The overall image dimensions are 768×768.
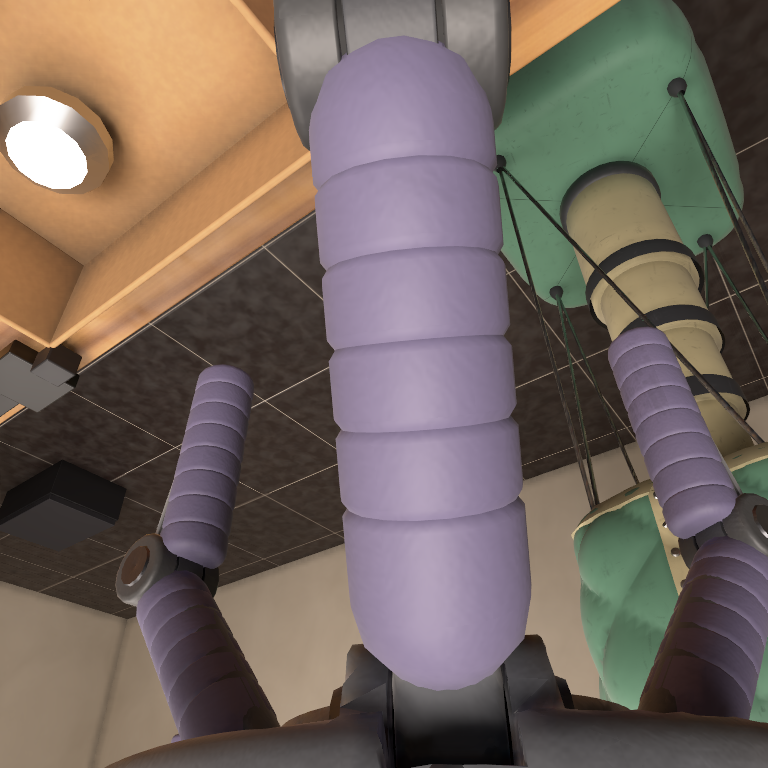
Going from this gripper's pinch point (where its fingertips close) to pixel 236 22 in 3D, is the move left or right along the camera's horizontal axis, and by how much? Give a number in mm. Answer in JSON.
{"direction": "left", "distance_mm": 96}

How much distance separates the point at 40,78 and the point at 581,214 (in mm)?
879

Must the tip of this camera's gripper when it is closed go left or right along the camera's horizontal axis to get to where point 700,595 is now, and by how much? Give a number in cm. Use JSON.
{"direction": "right", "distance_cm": 4.5}

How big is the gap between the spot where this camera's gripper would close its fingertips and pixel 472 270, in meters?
0.091

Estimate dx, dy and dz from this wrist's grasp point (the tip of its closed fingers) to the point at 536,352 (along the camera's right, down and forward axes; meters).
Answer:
(0.425, -0.065, 1.626)

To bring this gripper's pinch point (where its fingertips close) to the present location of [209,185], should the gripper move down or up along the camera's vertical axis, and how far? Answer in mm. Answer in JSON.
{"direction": "up", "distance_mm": 109}

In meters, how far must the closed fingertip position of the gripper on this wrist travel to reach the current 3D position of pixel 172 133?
0.363

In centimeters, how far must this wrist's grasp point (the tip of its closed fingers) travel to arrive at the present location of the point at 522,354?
167.8

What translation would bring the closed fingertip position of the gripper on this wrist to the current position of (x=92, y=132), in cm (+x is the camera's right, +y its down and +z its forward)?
(-19.1, -13.4, 26.0)

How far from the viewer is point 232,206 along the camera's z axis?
370mm

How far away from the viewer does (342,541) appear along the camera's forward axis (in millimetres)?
2685

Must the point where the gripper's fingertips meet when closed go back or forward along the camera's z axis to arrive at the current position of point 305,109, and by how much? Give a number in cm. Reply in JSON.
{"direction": "back", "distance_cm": 8.6}

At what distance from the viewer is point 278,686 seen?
8.264 feet

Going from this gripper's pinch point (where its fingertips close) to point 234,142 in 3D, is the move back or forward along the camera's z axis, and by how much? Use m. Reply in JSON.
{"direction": "forward", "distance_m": 0.300}

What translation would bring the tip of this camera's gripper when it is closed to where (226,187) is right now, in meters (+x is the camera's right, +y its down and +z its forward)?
(-0.107, -0.101, 0.263)

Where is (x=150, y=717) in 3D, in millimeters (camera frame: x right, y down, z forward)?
(-1087, 1552, 2883)

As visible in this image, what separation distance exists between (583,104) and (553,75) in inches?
2.65

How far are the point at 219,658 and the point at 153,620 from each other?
0.059ft

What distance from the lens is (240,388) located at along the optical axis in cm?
14.8

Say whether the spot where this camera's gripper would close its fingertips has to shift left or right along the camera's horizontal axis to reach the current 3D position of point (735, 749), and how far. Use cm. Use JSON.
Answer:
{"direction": "right", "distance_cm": 1.6}
